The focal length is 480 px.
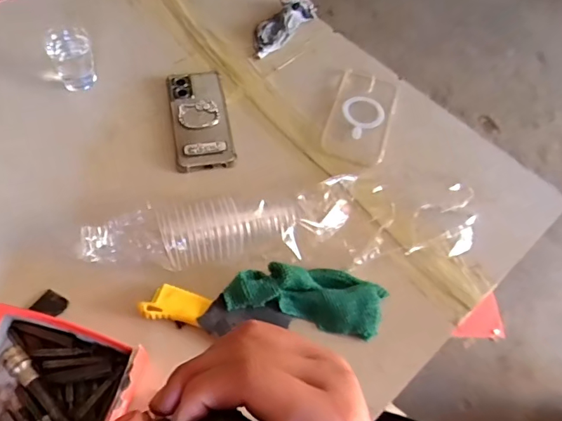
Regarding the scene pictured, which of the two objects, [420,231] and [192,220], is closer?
[192,220]

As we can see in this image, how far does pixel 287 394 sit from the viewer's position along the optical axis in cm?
20.7

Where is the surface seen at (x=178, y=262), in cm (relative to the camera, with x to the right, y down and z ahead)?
(-10.8, 5.5, 50.1)

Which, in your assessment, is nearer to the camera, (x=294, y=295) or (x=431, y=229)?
(x=294, y=295)

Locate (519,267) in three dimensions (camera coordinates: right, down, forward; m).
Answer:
(0.510, 0.123, 1.061)

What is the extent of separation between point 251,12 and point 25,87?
0.35m

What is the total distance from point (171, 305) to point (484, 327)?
2.420 feet

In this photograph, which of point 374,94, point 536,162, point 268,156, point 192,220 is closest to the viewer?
point 192,220

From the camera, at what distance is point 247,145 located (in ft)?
2.05

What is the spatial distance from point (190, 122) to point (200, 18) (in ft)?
0.71

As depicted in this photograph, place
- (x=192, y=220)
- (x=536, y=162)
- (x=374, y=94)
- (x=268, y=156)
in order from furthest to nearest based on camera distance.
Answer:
(x=536, y=162)
(x=374, y=94)
(x=268, y=156)
(x=192, y=220)

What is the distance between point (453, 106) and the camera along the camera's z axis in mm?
1380

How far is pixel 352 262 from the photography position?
1.745ft

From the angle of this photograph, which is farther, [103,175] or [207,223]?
[103,175]

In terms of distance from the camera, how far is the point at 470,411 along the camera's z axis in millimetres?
915

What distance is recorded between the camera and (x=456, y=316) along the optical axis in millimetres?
540

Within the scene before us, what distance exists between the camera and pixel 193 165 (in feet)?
1.96

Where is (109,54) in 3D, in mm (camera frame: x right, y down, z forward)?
(-250, -228, 688)

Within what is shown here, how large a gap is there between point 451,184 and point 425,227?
0.222 feet

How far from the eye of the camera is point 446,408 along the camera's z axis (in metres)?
0.93

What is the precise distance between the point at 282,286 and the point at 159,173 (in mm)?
219

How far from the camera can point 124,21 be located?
2.371ft

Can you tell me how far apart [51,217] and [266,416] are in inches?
17.60
